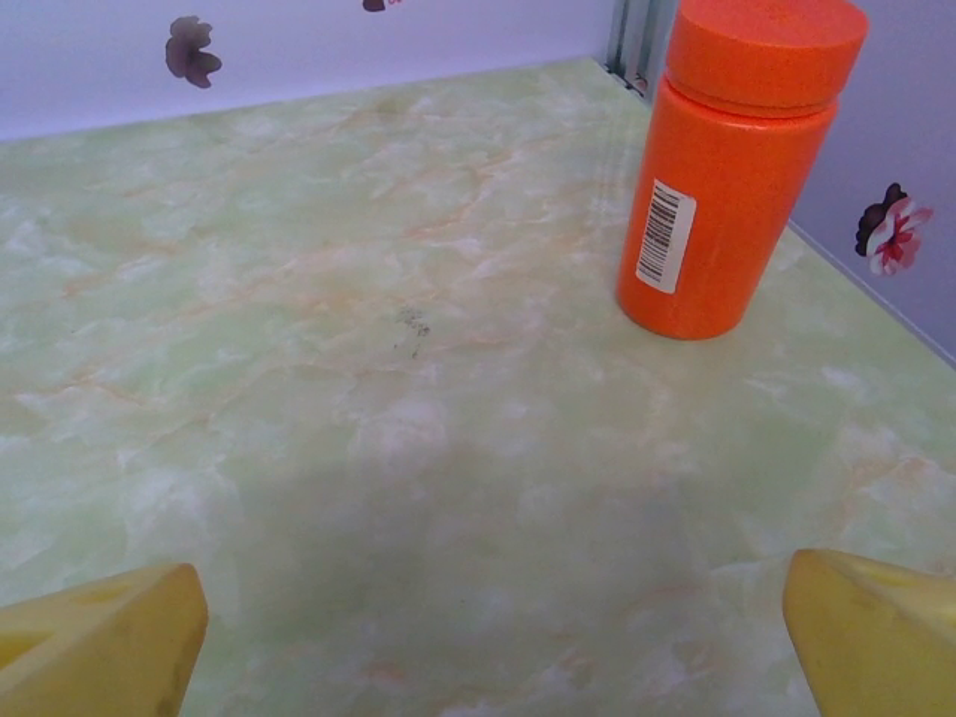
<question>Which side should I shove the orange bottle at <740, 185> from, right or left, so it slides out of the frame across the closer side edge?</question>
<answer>Left</answer>
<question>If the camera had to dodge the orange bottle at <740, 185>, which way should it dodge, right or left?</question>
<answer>Left</answer>
